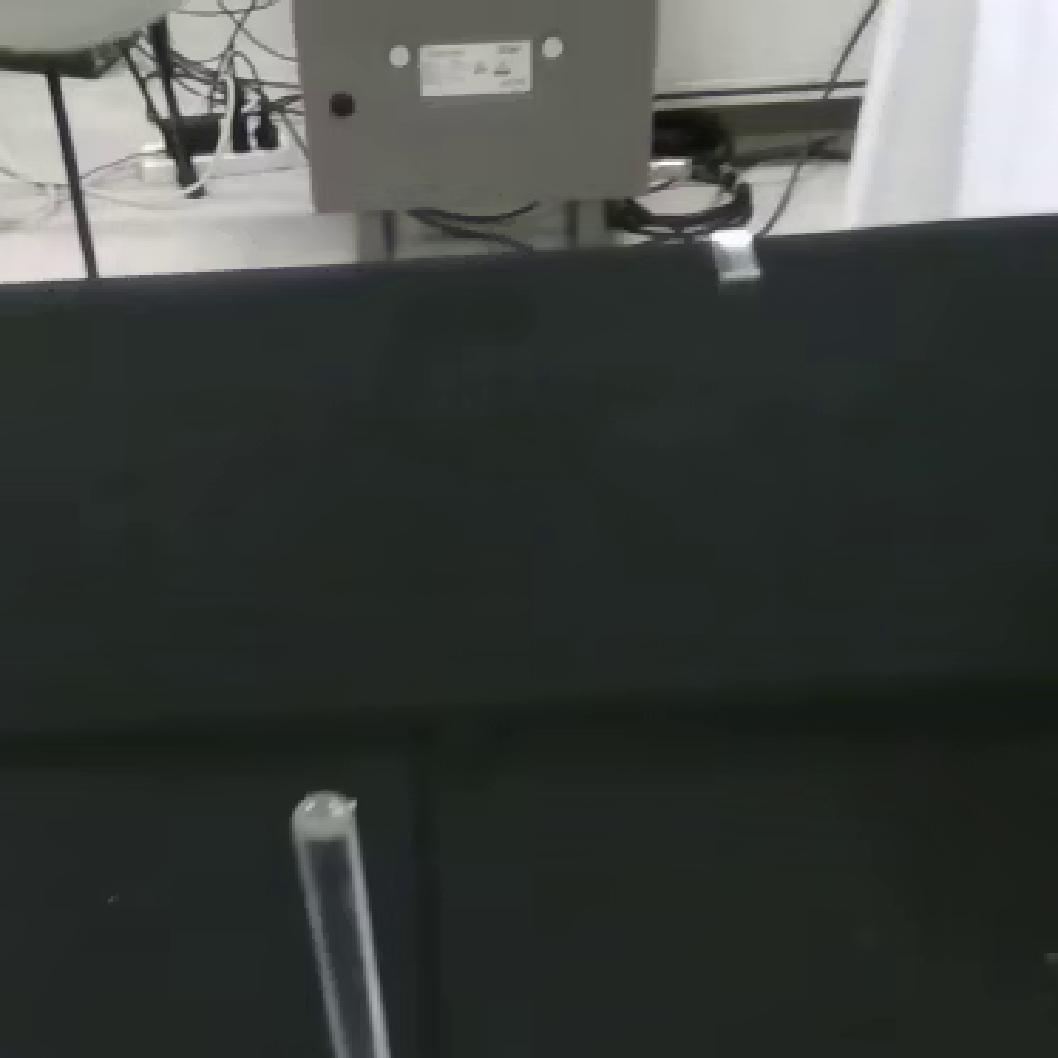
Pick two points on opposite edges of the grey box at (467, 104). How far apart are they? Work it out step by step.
True size ≈ 43.1 cm
Edge pixels: (307, 104), (650, 104)
Size in the image = 650 − 307 = 343 px
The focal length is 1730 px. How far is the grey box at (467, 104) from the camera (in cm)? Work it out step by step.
Depth = focal length × true size ÷ size in the image = 1730 × 43.1 ÷ 343 = 217.4 cm
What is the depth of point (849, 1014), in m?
0.495
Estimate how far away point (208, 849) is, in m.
0.560
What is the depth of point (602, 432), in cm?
72.5
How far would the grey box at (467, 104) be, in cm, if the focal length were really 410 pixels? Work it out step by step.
Depth = focal length × true size ÷ size in the image = 410 × 43.1 ÷ 343 = 51.5 cm
